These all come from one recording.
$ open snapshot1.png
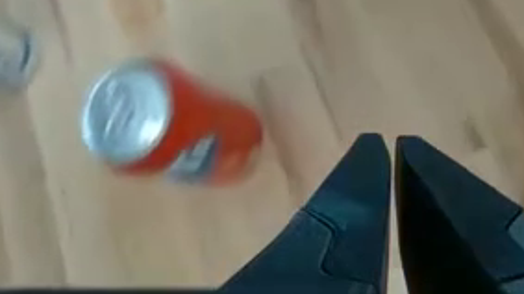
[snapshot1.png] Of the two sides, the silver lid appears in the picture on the left.
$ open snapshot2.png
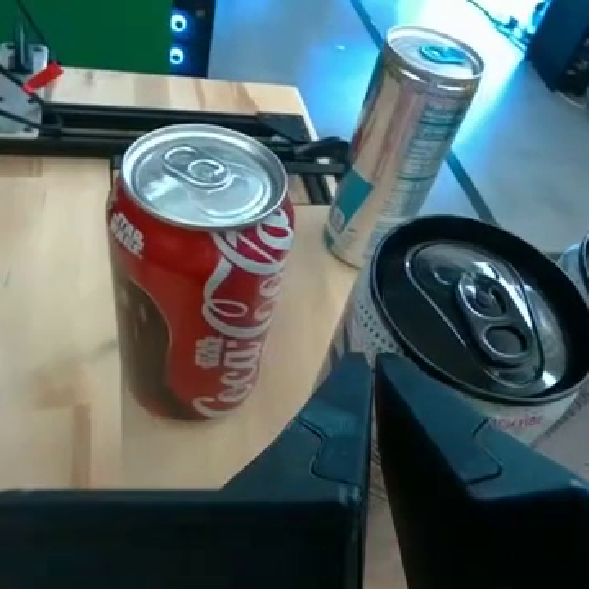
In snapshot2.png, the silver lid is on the left.
